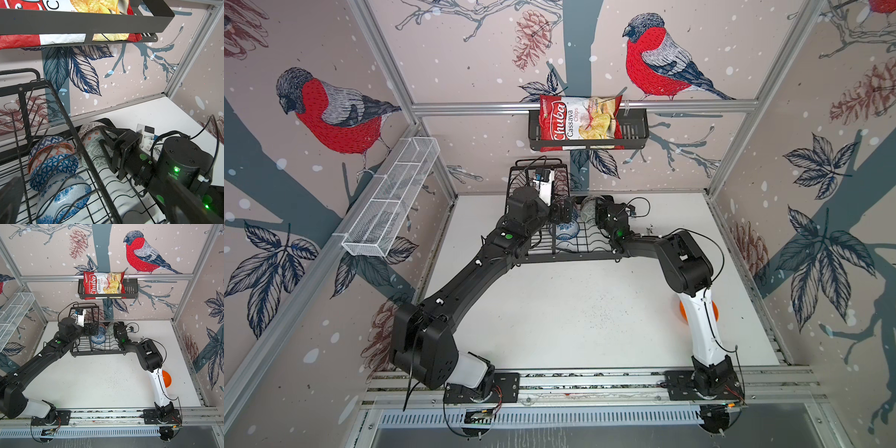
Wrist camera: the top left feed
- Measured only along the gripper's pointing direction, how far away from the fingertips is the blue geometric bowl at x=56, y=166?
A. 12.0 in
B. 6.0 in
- B. 6.0 in
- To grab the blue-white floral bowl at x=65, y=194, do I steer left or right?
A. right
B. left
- B. left
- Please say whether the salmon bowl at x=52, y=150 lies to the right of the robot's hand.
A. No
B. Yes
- A. No
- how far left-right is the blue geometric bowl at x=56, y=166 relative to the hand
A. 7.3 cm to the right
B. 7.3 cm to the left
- B. 7.3 cm to the left
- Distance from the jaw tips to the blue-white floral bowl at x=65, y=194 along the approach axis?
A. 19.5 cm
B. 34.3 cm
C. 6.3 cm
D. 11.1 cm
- D. 11.1 cm
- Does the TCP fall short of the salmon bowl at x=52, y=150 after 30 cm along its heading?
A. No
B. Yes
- A. No
